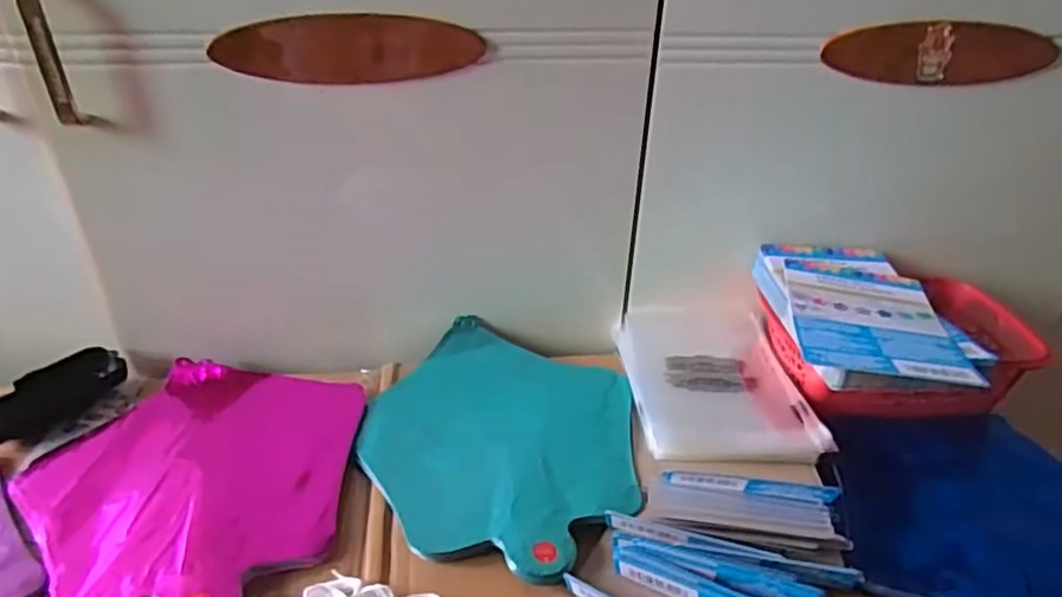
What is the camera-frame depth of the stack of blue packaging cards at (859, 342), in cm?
56.4
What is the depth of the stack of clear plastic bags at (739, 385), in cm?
60.1
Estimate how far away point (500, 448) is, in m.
0.542
